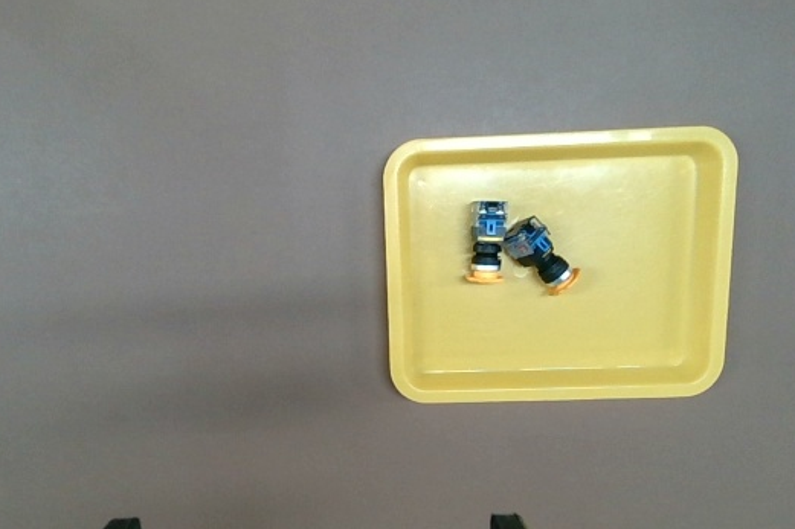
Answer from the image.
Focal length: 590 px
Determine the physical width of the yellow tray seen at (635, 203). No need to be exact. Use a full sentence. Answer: The yellow tray seen at (635, 203) measures 33 cm across.
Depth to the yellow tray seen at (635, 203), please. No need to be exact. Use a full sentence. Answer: The distance between the camera and the yellow tray seen at (635, 203) comes out to 59 cm.
